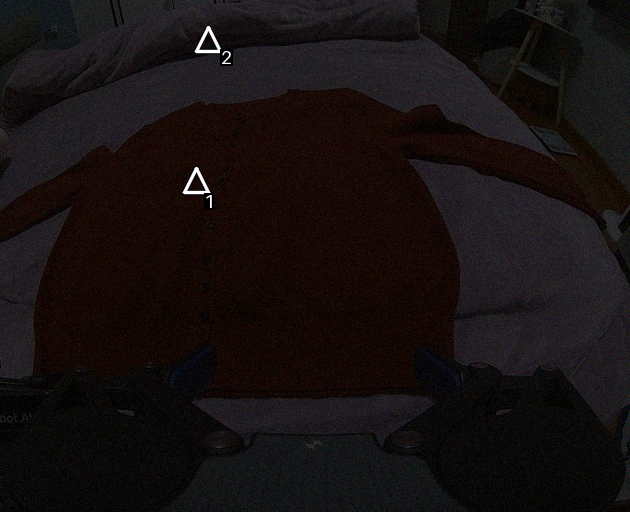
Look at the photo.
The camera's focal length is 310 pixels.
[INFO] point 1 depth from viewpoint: 379 millimetres
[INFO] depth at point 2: 802 millimetres
